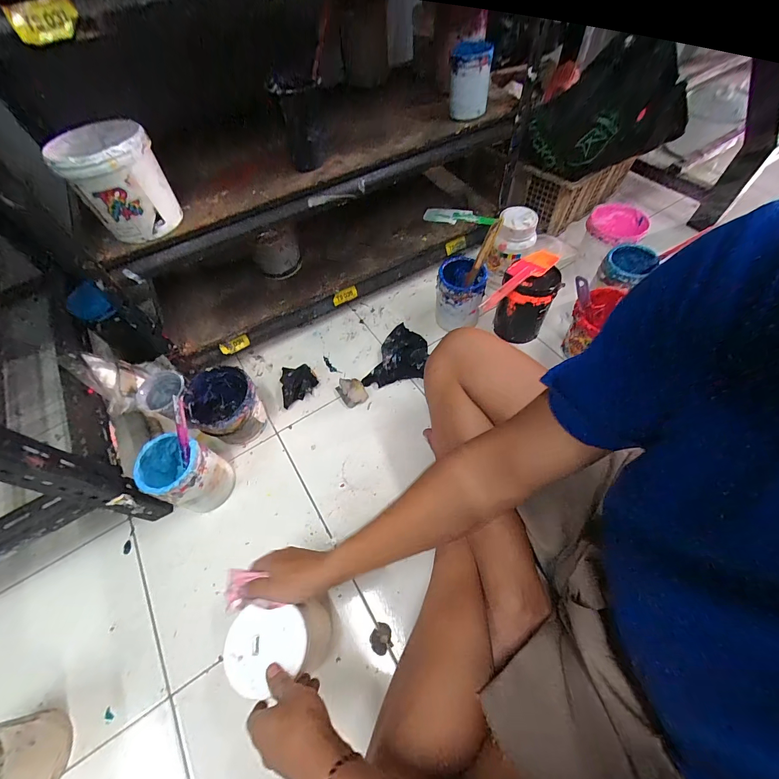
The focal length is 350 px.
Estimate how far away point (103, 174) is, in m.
0.454
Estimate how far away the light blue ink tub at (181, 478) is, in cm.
60.6
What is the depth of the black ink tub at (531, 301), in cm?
74.4
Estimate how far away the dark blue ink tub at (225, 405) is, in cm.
68.1
